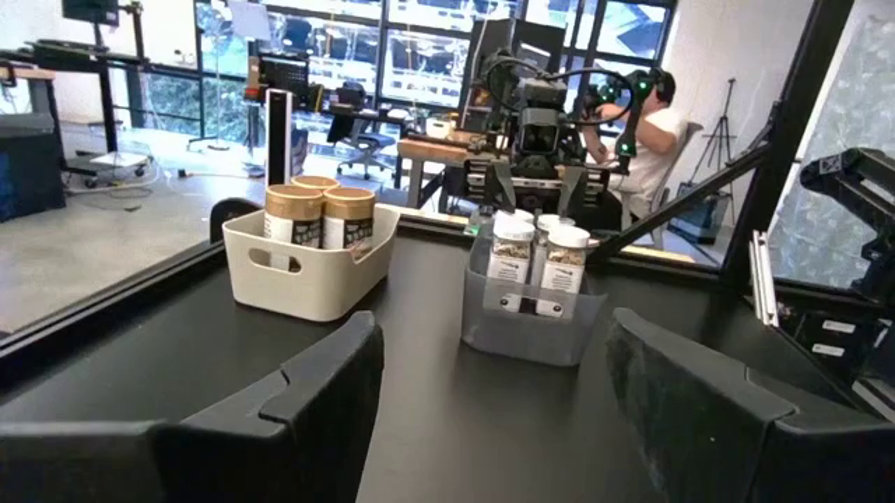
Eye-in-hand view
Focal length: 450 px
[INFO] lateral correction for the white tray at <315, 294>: left
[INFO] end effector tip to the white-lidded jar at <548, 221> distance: 16in
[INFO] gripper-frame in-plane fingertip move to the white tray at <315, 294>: left by 6in / down by 5in
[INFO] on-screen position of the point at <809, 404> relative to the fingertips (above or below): below
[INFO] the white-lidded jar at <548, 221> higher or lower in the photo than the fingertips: higher
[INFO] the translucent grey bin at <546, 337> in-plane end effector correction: right by 3in / down by 7in
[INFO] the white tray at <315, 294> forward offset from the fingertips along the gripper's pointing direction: 12in
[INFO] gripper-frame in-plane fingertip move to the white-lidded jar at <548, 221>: right by 4in / down by 3in
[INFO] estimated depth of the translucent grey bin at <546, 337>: 17in
